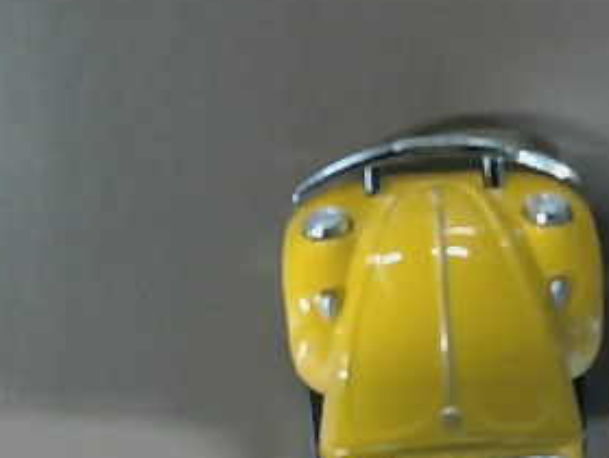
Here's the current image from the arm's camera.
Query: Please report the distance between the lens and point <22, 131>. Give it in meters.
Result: 0.169
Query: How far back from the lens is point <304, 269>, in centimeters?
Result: 14.7
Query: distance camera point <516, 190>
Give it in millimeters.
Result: 147
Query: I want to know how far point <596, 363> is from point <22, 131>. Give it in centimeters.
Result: 10.4
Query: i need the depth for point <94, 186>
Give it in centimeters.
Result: 17.1
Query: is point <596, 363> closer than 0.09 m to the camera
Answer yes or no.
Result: No.
